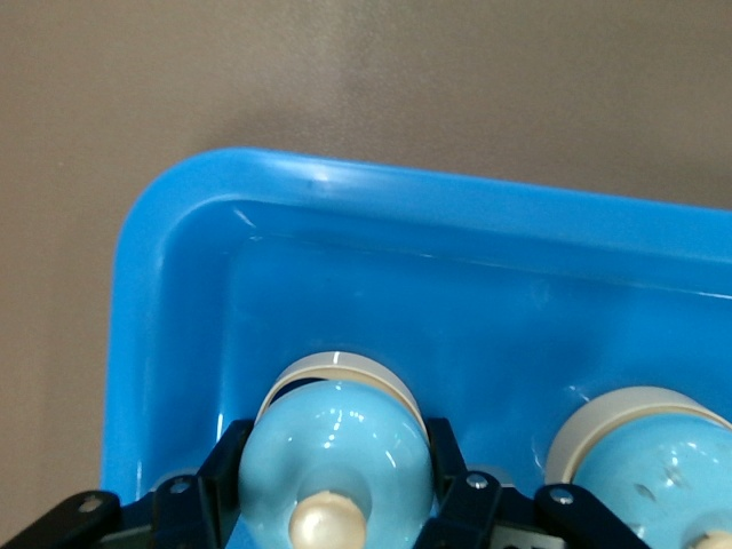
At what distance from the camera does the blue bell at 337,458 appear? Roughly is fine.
12 centimeters

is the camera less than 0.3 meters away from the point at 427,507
yep

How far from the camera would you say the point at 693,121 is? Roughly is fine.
14 centimeters

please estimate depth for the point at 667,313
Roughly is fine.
15 centimeters

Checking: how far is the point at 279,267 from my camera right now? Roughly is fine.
15 centimeters

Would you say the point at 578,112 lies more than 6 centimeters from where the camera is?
yep

